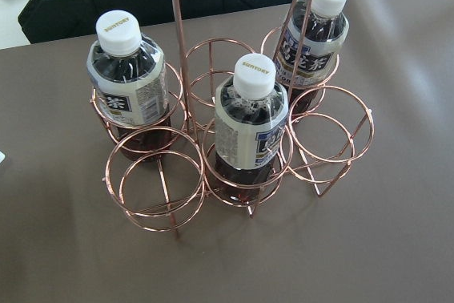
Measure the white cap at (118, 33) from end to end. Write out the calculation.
Real size ≈ 3.3 cm
Edge pixels: (113, 10), (124, 55)
Apparent size = √((124 − 113)² + (55 − 10)²) = 46 px
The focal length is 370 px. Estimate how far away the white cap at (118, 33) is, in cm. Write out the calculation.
Depth = focal length × real size ÷ apparent size = 370 × 3.3 ÷ 46 = 26.5 cm
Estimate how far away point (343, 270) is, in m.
0.425
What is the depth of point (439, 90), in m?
0.546
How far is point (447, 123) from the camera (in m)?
0.522
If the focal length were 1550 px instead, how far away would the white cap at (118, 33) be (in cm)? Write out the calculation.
Depth = focal length × real size ÷ apparent size = 1550 × 3.3 ÷ 46 = 111.2 cm
